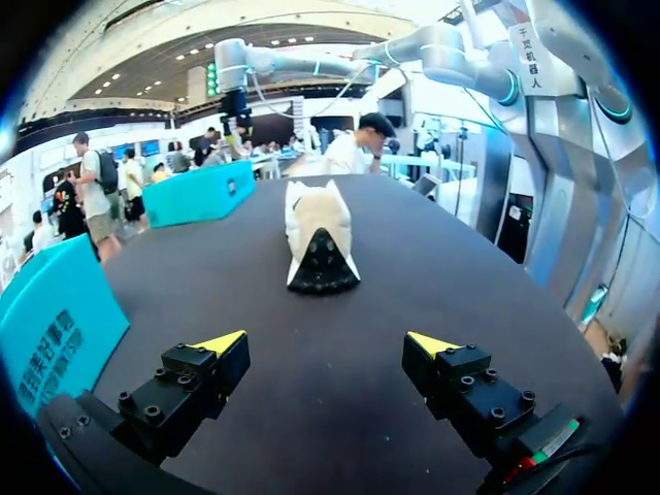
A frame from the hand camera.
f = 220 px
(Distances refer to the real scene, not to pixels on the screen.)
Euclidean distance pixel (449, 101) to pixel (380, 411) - 67.1in
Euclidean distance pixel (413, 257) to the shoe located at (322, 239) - 7.2in
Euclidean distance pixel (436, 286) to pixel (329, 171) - 46.4in
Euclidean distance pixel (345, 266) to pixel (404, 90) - 247.8in
